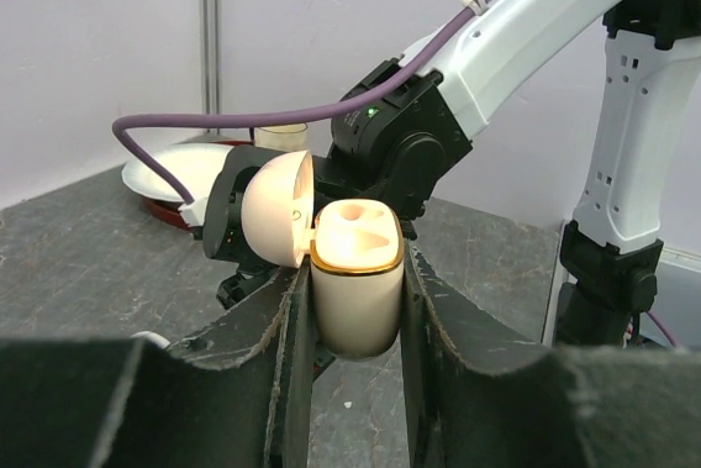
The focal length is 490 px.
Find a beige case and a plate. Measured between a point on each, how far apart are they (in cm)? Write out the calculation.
Beige case: pixel (354, 241), depth ≈ 12.0 cm
Plate: pixel (195, 166), depth ≈ 77.8 cm
Gap across the image ≈ 27.8 cm
Depth gap = 77.8 - 12.0 = 65.8 cm
Total distance = √(gap across the image² + depth gap²) = √(27.8² + 65.8²) = 71.4 cm
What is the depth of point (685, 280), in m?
0.68
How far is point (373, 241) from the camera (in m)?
0.12
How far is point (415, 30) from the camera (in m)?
0.80
